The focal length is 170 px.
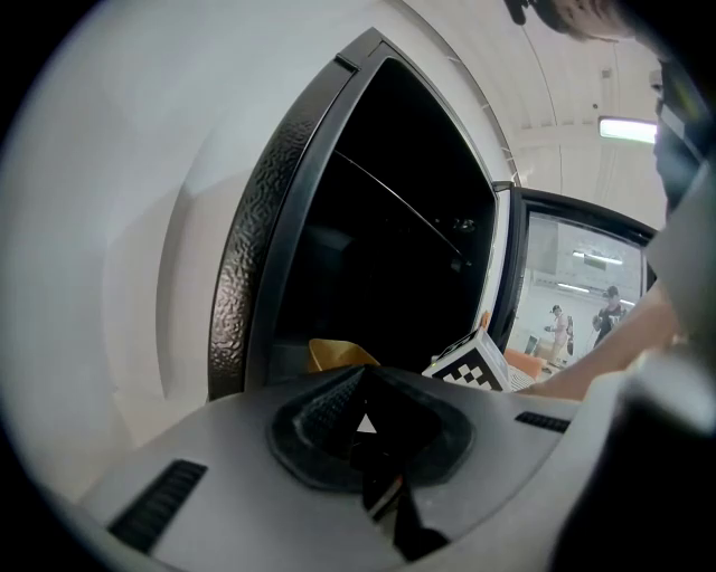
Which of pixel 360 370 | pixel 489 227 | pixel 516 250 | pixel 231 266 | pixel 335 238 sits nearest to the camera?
pixel 231 266

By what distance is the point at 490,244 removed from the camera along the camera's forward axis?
27.3 cm

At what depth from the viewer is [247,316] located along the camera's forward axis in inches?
2.98

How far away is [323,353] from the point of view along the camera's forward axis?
12.42 inches

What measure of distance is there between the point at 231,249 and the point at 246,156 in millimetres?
372

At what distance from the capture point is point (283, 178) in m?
0.074

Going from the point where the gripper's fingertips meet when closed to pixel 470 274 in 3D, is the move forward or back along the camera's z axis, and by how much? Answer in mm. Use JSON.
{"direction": "forward", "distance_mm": 185}

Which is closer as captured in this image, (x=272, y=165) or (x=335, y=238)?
(x=272, y=165)

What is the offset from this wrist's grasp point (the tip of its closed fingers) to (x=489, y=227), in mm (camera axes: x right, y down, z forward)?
(243, -164, 164)

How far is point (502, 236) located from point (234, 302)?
15.45 inches

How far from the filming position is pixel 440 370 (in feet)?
0.486

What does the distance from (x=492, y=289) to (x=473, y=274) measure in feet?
0.161

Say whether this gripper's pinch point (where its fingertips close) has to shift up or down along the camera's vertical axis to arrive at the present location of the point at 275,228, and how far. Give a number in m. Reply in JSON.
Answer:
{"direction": "up", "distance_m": 0.081}

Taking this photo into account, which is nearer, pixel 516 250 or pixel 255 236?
pixel 255 236

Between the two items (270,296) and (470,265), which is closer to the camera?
(270,296)

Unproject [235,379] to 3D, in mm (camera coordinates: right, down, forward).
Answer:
(-74, 56, 78)

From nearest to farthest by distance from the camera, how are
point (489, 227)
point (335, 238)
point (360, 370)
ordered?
point (360, 370) < point (489, 227) < point (335, 238)

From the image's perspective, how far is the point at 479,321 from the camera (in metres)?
0.285

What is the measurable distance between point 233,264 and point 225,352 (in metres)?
0.047

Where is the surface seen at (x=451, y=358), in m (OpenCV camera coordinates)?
(0.088, 0.073, 0.146)

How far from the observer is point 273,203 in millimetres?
75

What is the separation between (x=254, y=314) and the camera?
77mm

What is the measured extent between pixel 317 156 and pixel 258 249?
6.1 centimetres

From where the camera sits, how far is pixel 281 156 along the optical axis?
0.071 meters

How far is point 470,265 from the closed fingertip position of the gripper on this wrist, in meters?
0.291

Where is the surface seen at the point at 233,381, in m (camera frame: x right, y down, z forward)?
(-0.076, 0.058, 0.078)

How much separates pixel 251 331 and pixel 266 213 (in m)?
0.061
